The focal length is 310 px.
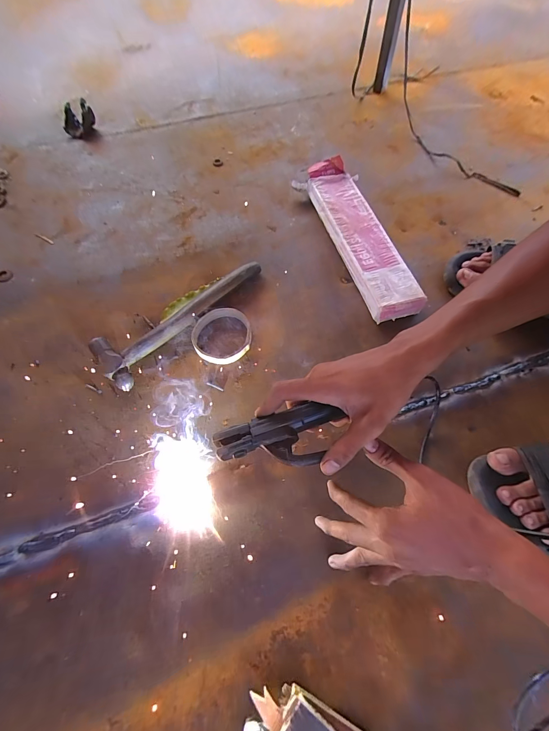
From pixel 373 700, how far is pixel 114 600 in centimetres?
27.4

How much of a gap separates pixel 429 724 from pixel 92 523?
39.3 centimetres

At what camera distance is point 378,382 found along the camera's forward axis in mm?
277

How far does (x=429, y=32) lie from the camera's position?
97.4 cm

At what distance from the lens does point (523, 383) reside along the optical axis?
0.44 m

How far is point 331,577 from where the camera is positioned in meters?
0.34

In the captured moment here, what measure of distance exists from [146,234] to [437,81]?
88.3cm

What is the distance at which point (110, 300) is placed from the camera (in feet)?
1.61

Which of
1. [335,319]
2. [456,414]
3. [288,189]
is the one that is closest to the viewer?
[456,414]

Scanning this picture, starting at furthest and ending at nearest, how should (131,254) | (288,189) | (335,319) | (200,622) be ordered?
(288,189), (131,254), (335,319), (200,622)

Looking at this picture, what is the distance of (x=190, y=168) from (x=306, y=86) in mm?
413

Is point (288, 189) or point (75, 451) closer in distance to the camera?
point (75, 451)

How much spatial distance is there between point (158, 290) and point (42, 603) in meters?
0.42

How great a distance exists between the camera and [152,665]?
0.30 meters

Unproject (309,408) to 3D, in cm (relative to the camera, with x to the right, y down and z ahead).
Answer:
(3.6, 4.5, 31.4)

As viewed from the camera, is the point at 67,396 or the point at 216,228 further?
the point at 216,228

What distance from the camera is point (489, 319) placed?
0.28 m

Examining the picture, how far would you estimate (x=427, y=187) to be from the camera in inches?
24.23

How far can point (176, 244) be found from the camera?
54.1 centimetres

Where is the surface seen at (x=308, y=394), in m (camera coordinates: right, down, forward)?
(0.032, 0.028, 0.288)

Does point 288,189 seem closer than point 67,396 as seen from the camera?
No

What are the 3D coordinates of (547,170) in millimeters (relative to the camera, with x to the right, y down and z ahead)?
(586, -419, 656)

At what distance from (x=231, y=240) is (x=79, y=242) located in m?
0.27
